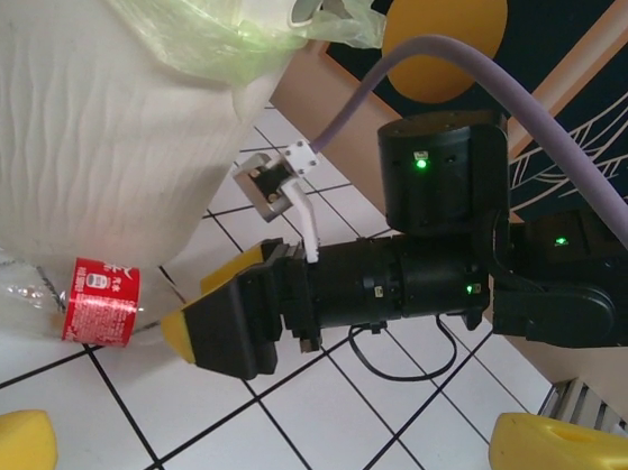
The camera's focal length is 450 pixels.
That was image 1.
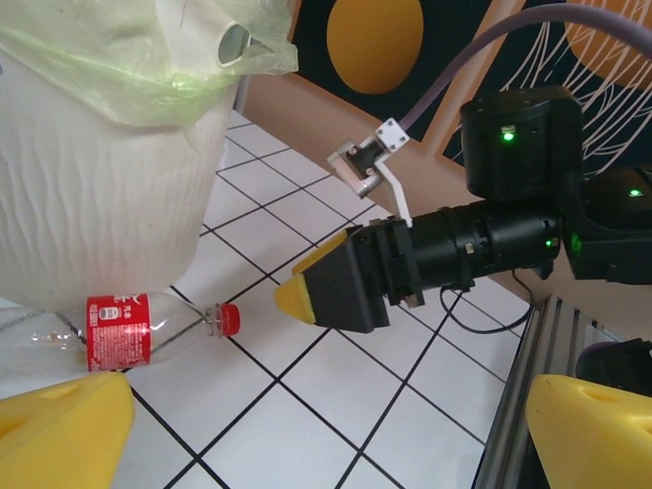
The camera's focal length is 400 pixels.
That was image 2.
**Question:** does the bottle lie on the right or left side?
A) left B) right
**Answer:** A

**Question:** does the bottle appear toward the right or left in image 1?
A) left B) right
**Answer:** A

